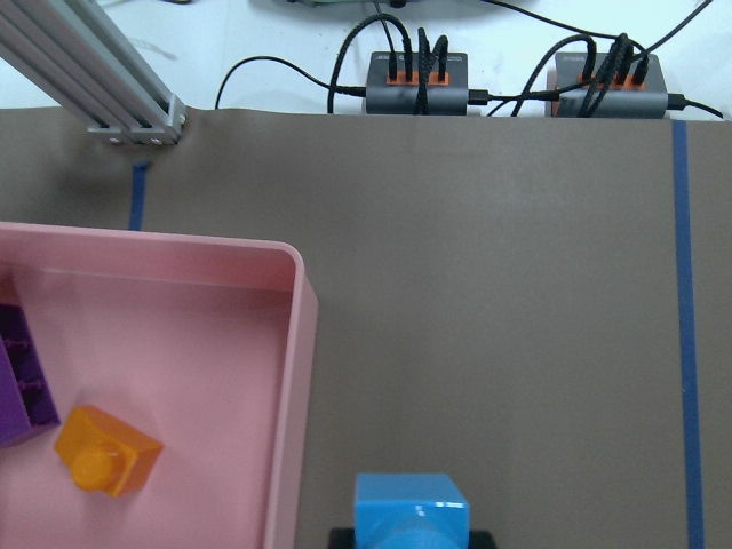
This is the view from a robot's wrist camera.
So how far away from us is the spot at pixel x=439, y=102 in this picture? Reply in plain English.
48.2 centimeters, roughly.

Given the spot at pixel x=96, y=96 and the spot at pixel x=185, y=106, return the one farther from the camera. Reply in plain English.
The spot at pixel x=185, y=106 is further away.

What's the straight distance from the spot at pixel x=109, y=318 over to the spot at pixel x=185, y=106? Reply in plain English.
Looks like 17.1 centimeters.

